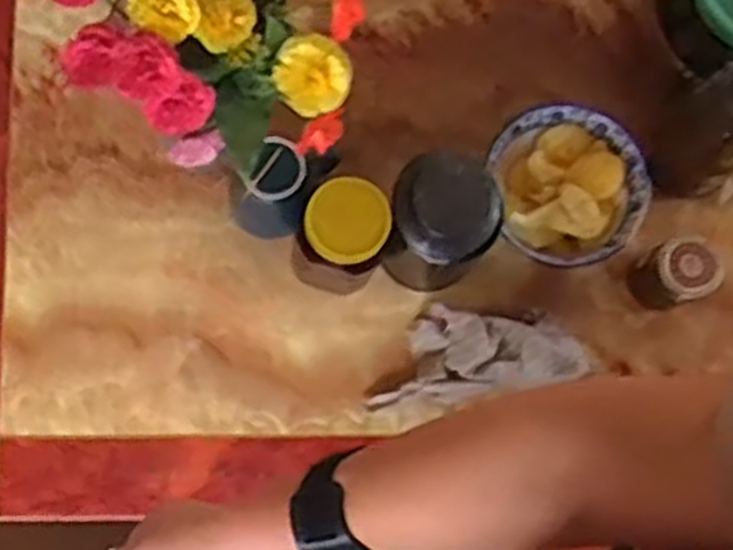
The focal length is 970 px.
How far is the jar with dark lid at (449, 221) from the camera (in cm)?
90.5
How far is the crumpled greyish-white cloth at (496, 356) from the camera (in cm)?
94.0
